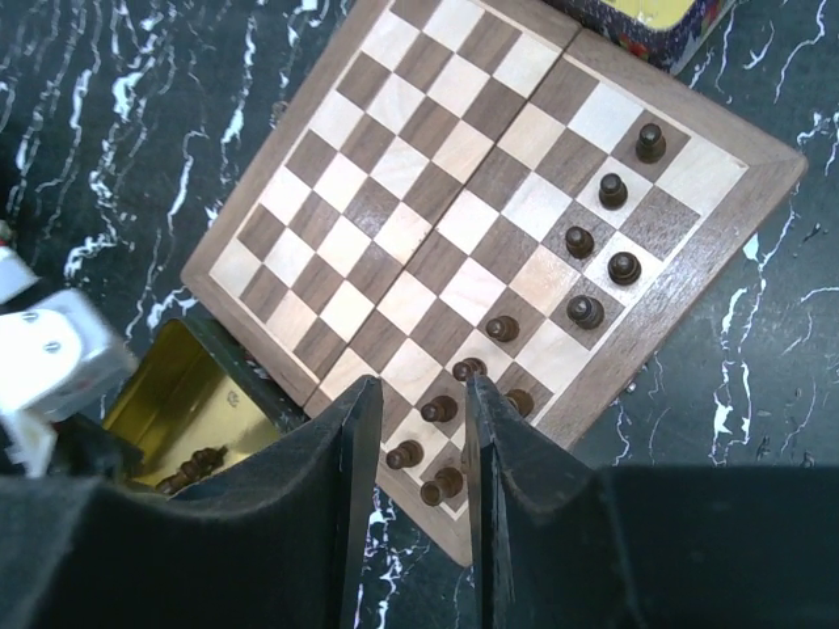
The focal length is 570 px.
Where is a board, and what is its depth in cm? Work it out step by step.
Pixel: (469, 112)
Edges: (307, 412), (616, 47)
Apparent size = sqrt((616 - 307)^2 + (412 - 47)^2) = 478 px
Actual size ≈ 28.6 cm
Distance from the camera = focal length * actual size / apparent size = 570 * 28.6 / 478 = 34.1 cm
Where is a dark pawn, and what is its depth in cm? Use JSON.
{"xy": [585, 308], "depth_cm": 28.3}
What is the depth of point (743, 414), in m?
0.305
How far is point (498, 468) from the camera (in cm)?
8.7
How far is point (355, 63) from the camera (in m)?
0.372
